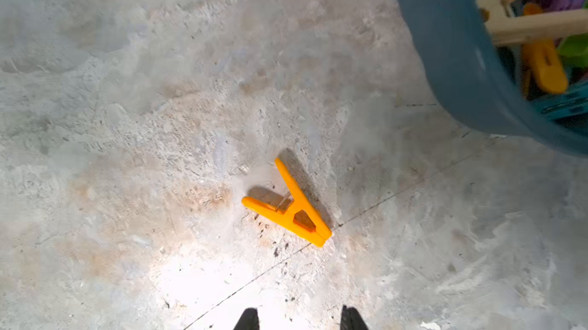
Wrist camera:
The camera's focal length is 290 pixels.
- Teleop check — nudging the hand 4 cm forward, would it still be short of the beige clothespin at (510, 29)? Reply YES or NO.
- YES
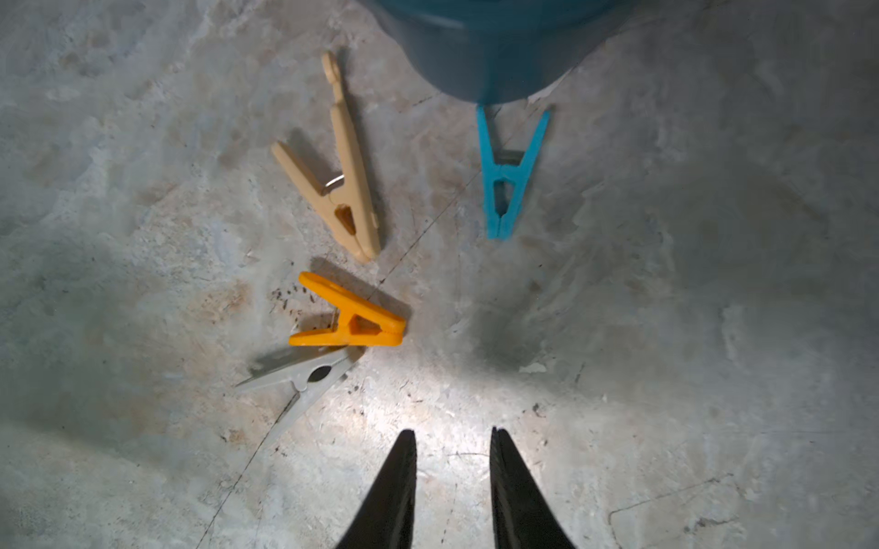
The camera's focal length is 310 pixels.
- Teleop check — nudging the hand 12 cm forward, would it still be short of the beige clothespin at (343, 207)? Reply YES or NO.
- NO
